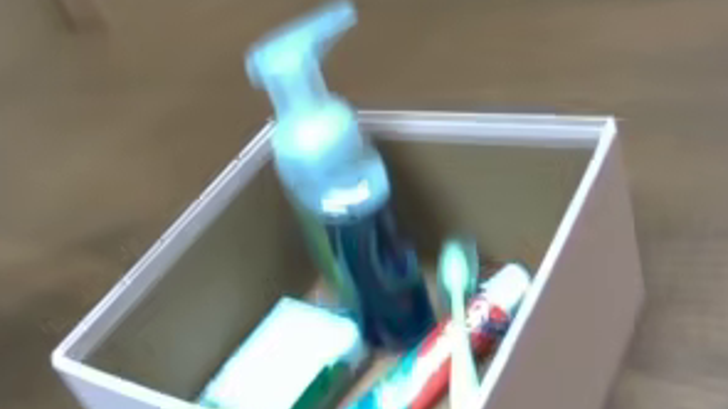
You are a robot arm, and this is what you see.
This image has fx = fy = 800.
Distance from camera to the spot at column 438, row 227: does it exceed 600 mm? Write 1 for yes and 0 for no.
0
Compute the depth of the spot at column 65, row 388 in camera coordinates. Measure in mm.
479
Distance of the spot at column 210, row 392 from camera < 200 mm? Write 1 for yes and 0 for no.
0
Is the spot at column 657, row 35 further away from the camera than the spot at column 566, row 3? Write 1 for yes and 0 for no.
0
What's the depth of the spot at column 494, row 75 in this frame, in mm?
625
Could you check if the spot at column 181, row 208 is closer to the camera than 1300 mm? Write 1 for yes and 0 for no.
1
